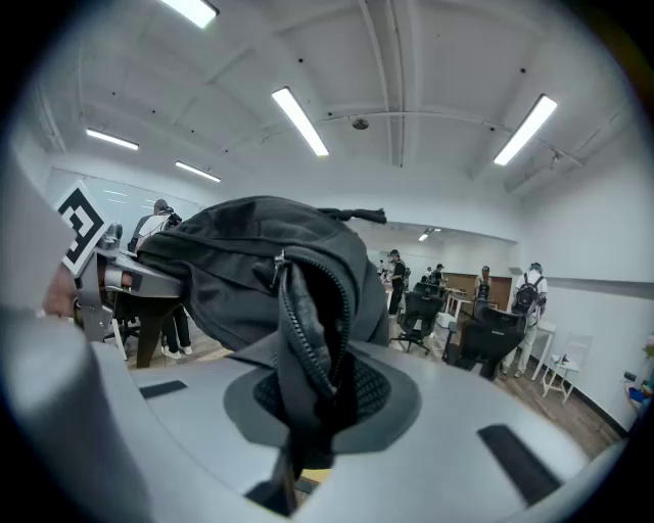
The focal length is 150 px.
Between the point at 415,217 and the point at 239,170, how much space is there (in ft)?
16.018

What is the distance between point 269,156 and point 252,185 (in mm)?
1163

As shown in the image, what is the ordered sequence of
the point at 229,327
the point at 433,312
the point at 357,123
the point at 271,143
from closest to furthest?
the point at 229,327 → the point at 357,123 → the point at 433,312 → the point at 271,143

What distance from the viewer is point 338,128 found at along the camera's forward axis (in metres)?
2.235

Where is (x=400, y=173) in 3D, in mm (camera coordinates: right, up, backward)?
(1437, 1856, -2735)

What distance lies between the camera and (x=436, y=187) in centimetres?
248.8

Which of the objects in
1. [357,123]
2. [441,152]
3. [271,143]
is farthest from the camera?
[271,143]

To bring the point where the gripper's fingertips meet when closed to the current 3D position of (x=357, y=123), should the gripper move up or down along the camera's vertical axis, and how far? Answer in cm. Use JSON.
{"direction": "up", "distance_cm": 167.0}

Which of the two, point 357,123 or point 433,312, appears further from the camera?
point 433,312

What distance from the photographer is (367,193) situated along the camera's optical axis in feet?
9.764

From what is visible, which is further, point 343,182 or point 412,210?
point 343,182

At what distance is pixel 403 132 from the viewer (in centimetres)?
189.4

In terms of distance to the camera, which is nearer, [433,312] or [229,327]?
[229,327]

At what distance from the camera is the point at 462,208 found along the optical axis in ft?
7.588

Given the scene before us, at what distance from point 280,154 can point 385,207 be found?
2.819 m

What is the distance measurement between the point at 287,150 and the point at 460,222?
156.47 inches

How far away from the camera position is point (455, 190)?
92.71 inches

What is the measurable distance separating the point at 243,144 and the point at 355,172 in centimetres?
269.0

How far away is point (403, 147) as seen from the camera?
222.9cm

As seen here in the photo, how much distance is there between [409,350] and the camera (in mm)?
2019

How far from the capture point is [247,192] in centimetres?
413.5

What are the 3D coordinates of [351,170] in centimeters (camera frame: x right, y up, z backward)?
(46.3, 206.5, -307.8)

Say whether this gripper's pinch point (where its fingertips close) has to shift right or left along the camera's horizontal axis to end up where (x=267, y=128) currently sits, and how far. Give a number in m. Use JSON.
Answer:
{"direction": "left", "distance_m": 1.239}

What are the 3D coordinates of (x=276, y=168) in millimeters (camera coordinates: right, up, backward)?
(-1492, 2656, -3749)

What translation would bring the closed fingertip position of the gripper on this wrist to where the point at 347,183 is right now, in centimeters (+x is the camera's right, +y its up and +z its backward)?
(39.6, 179.7, -300.5)

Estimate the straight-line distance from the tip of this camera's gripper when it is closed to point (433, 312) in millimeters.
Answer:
2157

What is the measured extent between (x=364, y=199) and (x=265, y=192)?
275.1cm
